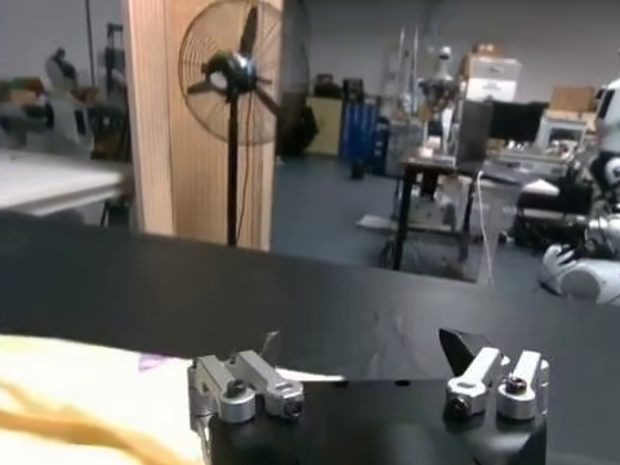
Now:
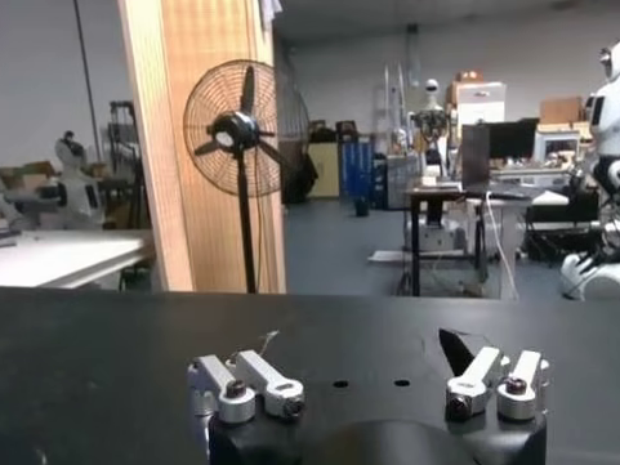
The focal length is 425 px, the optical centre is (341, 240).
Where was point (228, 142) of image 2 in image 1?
[222, 84]
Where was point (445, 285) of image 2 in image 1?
[427, 259]
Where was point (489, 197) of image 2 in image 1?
[480, 177]
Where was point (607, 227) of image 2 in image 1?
[591, 223]
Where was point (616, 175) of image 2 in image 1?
[612, 173]
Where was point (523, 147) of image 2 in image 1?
[527, 131]
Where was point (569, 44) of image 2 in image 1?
[592, 30]
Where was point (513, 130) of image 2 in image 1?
[519, 112]
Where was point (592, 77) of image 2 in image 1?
[609, 68]
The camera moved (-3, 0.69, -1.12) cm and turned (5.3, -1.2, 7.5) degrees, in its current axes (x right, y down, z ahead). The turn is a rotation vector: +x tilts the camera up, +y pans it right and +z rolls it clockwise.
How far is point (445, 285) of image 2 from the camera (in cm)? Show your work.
Match in image 1: (427, 259)
Lens distortion: small
With the camera's turn undone = (427, 259) rotated by (-5.3, 1.2, -7.5) degrees = (441, 287)
Parallax in x = 441 − 445 = -4 px, too small to triangulate
Depth ≈ 308.5 cm
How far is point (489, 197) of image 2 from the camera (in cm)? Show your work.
Match in image 1: (480, 177)
Lens distortion: small
With the camera's turn undone = (480, 177) rotated by (-5.3, 1.2, -7.5) degrees = (481, 198)
Parallax in x = 481 − 489 = -8 px, too small to triangulate
Depth ≈ 152.4 cm
